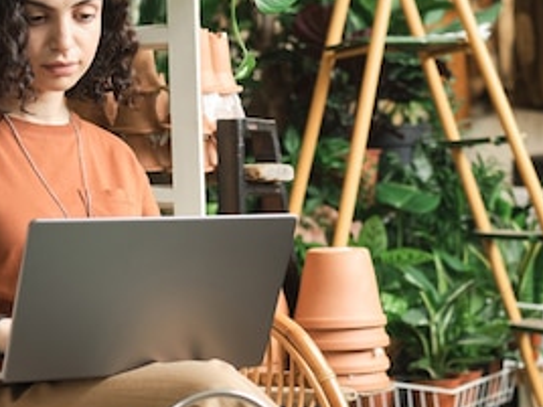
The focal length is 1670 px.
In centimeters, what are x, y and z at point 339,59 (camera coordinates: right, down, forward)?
(20, -42, 486)

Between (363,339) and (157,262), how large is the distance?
1413 millimetres

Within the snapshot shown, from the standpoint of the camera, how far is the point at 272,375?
2.99m

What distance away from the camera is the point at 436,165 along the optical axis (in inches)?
204

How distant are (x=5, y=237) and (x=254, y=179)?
938 mm

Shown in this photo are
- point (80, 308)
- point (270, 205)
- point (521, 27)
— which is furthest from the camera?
point (521, 27)

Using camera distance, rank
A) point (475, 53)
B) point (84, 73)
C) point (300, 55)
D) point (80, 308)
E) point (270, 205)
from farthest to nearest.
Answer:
point (300, 55) > point (475, 53) > point (270, 205) > point (84, 73) > point (80, 308)

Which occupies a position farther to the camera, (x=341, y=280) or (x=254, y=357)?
(x=341, y=280)

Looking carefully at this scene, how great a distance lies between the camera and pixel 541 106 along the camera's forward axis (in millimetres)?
8283

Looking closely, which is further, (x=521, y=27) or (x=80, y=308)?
(x=521, y=27)

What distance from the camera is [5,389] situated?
2434 millimetres

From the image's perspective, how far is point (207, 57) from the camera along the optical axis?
133 inches

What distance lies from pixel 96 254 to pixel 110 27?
2.59 ft

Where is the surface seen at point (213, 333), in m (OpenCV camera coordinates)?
(-0.08, 0.19, 2.42)

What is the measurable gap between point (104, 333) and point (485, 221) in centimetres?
247

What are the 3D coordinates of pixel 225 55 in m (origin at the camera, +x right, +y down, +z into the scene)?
(-0.09, -0.30, 3.46)

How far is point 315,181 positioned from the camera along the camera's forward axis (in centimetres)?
511

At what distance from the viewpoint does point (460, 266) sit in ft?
16.4

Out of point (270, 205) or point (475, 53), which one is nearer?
point (270, 205)

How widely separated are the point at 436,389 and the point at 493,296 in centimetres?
75

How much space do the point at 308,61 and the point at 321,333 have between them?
1742 mm

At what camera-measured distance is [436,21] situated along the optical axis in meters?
5.20

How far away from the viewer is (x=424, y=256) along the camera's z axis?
4.85m
